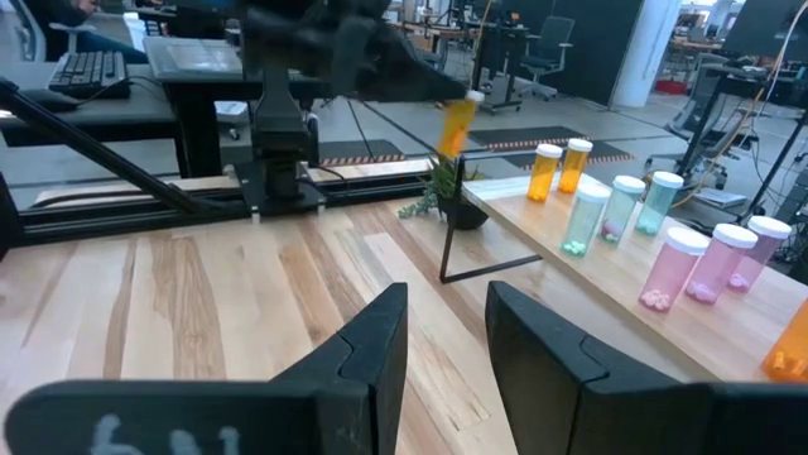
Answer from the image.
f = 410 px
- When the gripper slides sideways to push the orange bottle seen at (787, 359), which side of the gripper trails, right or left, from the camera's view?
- left
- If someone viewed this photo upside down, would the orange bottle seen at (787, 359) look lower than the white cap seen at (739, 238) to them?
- no
